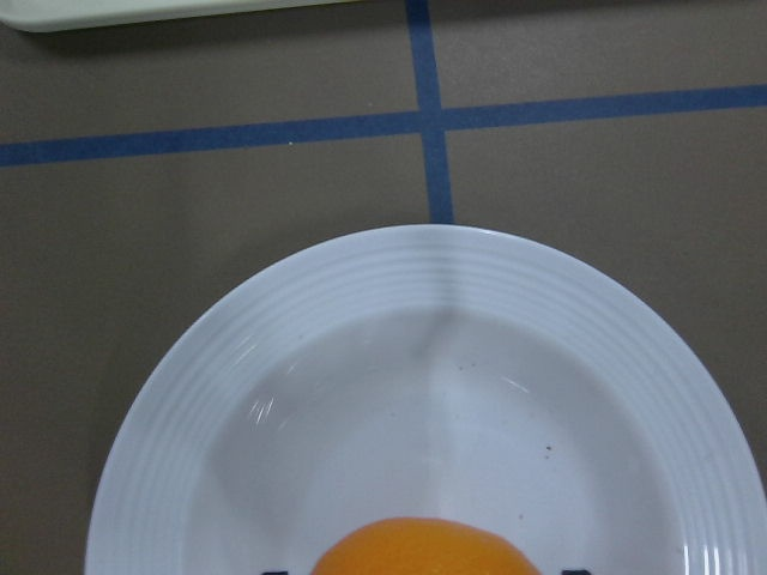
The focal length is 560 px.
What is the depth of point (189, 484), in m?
0.190
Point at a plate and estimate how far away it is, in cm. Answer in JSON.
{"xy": [451, 371], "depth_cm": 20.6}
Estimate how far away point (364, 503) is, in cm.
21.1
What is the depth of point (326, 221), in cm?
23.3
